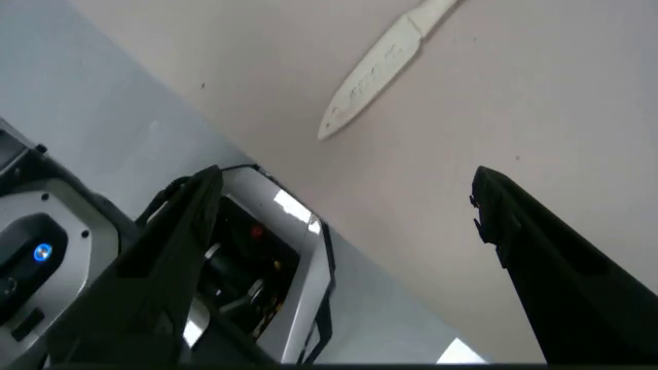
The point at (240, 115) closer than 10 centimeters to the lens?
No.
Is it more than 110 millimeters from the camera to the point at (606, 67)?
Yes.
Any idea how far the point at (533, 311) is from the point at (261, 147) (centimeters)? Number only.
19.4
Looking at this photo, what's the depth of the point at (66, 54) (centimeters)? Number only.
113.2
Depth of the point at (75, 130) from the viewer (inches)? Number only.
44.4
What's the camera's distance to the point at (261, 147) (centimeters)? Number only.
24.2
